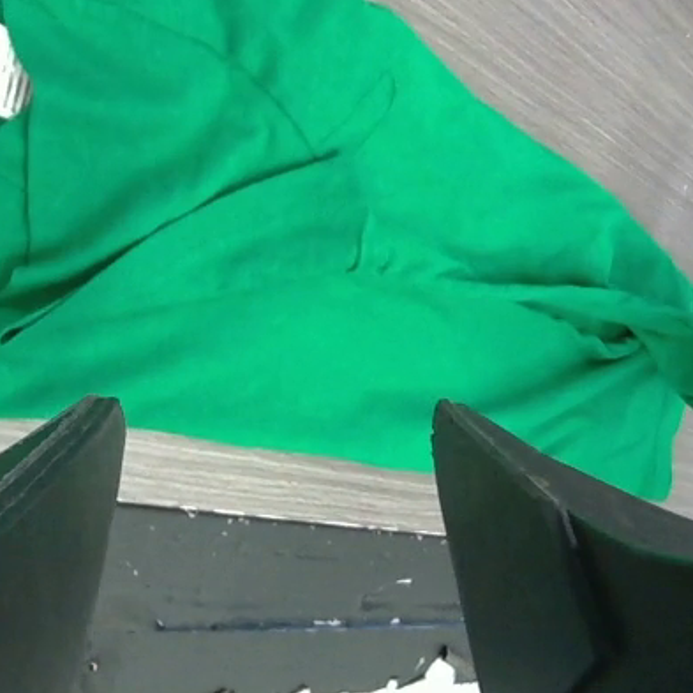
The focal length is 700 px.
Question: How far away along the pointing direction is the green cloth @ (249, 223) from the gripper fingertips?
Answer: 14 centimetres

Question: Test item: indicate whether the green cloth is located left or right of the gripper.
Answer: Left

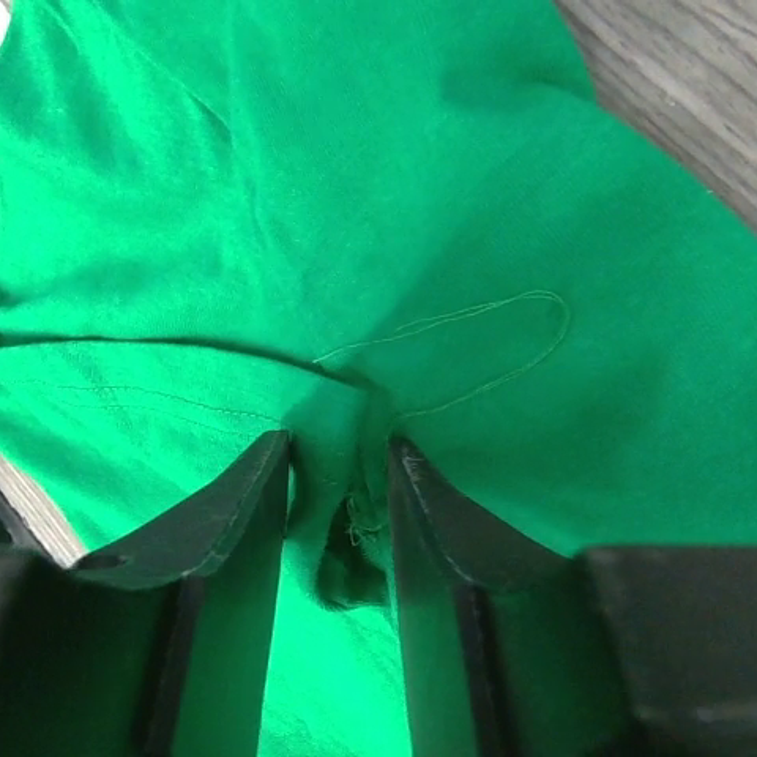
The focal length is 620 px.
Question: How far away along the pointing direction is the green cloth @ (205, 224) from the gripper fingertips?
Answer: 4 centimetres

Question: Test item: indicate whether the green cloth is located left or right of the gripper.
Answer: Left

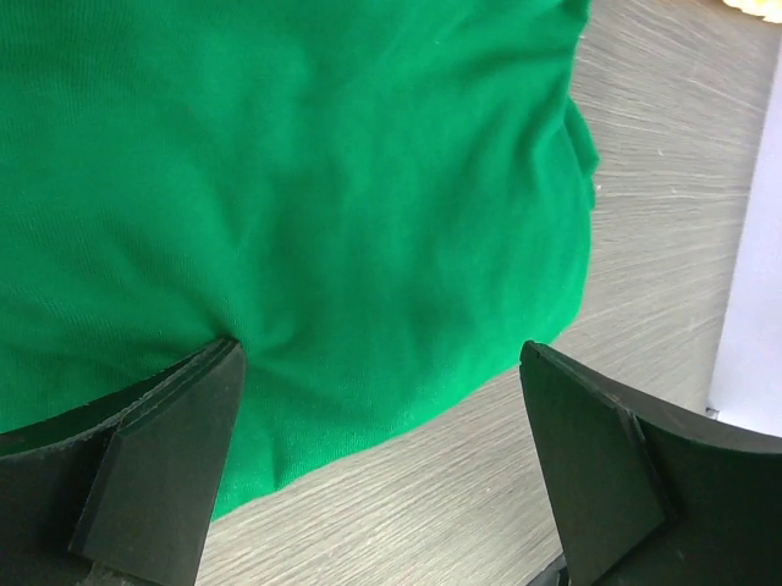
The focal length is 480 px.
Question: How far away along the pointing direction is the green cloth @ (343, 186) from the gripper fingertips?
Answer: 5 centimetres

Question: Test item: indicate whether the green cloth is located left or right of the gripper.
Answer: Left

